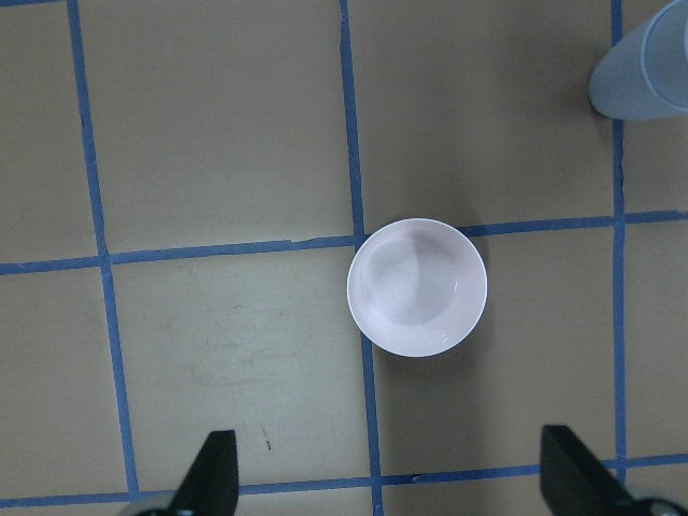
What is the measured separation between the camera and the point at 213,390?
482 mm

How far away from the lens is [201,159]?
45.7cm

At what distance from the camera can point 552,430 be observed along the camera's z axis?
0.462 ft

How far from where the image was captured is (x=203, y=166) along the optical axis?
1.502 ft

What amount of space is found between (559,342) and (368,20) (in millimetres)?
345

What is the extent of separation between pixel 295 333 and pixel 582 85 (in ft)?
1.137

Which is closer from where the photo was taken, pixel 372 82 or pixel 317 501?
pixel 372 82

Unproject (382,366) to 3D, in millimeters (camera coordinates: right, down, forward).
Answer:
(34, 102, 477)

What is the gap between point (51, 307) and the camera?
1.554 ft

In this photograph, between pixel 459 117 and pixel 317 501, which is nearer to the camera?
pixel 459 117

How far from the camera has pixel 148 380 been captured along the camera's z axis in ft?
1.578

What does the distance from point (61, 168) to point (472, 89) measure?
0.382 m

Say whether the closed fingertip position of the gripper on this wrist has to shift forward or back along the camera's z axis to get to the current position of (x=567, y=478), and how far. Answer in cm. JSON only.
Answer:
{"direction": "back", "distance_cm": 3.2}

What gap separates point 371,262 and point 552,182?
0.181 m

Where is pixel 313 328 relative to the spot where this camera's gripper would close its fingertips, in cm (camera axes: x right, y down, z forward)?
(-4.4, 0.8, 31.4)

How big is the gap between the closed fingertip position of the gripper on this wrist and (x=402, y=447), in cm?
35.2

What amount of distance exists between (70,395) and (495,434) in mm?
414

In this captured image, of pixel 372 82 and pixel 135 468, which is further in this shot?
pixel 135 468

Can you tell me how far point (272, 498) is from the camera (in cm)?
49.4

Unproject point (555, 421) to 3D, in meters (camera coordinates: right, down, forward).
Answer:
(0.202, 0.157, 0.483)

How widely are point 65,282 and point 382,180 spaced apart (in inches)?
12.35

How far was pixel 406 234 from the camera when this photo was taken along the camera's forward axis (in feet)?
1.478

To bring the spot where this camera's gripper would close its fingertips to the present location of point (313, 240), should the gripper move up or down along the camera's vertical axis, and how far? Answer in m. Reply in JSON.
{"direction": "up", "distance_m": 0.076}

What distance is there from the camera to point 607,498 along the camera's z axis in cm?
11.0

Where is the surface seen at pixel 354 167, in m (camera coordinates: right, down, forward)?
(0.007, -0.085, 0.457)
